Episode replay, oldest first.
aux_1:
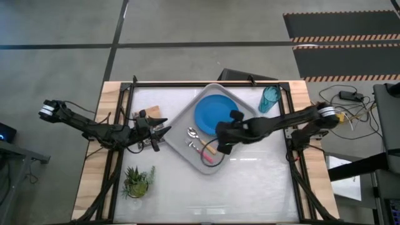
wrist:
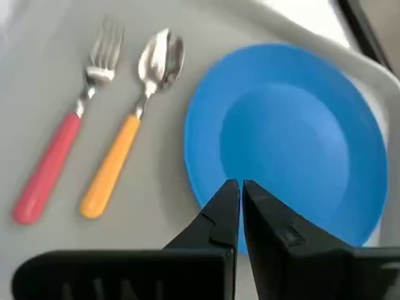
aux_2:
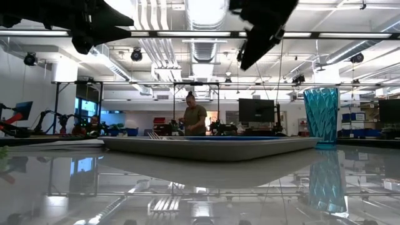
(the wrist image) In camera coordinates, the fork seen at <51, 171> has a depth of 9 inches.
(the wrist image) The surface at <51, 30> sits 10 inches from the camera.
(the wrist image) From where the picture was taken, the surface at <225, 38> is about 12 inches away.
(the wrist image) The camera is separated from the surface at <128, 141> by 10 inches.
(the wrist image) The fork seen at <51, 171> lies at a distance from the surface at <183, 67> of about 6 inches.
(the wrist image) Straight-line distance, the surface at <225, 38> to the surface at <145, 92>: 5 inches.
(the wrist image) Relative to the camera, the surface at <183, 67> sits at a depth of 11 inches.
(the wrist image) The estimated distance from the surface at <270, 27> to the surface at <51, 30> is 9 inches.
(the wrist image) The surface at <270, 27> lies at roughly 13 inches from the camera.
